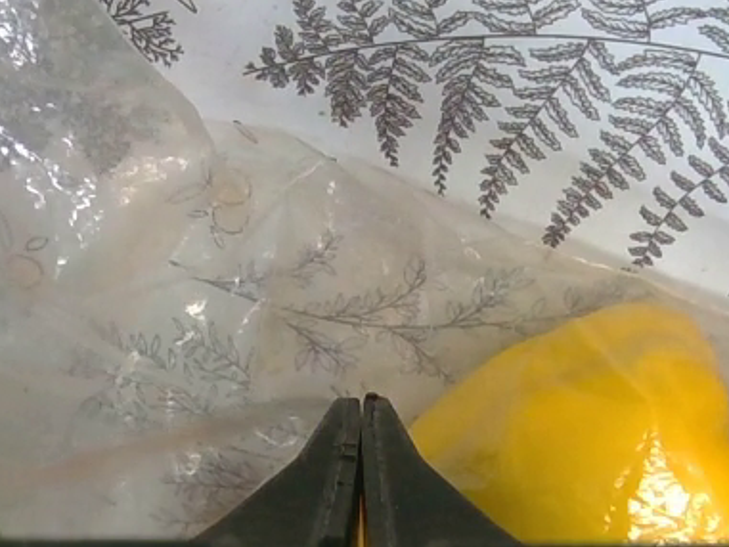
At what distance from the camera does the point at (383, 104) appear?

0.175 m

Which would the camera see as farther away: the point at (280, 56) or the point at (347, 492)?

the point at (280, 56)

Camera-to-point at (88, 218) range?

0.188 m

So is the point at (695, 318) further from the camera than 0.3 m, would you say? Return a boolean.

false

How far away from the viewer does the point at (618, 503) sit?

0.136 m

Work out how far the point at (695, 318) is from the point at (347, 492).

0.122 m

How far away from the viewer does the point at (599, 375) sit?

0.152 m

